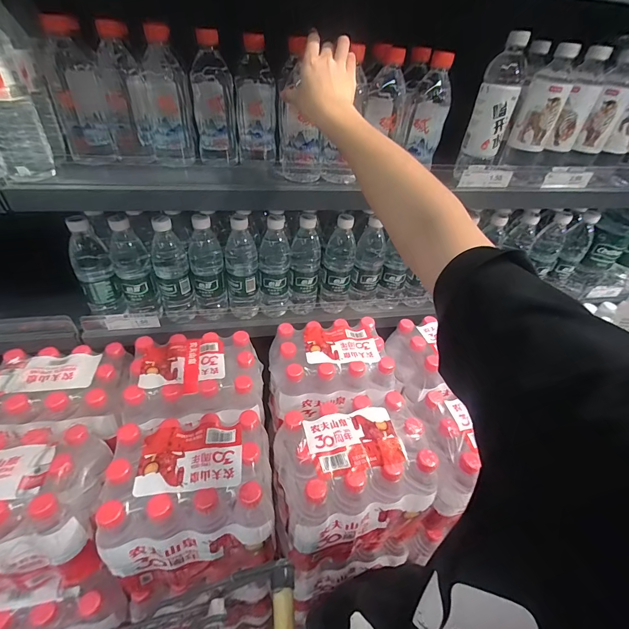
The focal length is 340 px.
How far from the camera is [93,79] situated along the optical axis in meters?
0.531

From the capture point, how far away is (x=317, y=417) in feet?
1.946

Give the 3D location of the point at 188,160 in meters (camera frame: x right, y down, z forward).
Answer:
(-0.227, -0.279, 0.620)

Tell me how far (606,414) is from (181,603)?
2.397 feet

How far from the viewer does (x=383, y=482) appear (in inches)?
20.52

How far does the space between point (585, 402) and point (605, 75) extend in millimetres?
679

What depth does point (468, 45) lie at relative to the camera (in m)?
0.540

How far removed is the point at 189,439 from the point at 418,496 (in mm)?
377

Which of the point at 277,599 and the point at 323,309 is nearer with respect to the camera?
the point at 277,599

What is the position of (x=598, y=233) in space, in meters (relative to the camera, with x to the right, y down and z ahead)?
(0.693, -0.197, 0.838)

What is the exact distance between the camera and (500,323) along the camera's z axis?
222 millimetres

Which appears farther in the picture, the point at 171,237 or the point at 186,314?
the point at 186,314

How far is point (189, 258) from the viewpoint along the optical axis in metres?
0.678

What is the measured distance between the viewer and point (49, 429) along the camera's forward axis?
2.004 ft

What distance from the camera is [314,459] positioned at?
52.2cm

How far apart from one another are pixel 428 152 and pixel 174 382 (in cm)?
61.3

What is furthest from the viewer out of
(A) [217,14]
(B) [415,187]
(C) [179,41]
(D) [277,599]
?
(C) [179,41]

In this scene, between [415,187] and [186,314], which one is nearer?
[415,187]

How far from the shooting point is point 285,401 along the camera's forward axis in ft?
2.193

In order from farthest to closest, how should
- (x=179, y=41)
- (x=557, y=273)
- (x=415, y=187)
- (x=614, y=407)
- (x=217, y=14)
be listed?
(x=557, y=273)
(x=179, y=41)
(x=217, y=14)
(x=415, y=187)
(x=614, y=407)

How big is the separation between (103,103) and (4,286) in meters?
0.477

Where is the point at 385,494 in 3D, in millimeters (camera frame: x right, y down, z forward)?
(110, 276, 527)

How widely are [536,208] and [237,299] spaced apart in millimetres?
721
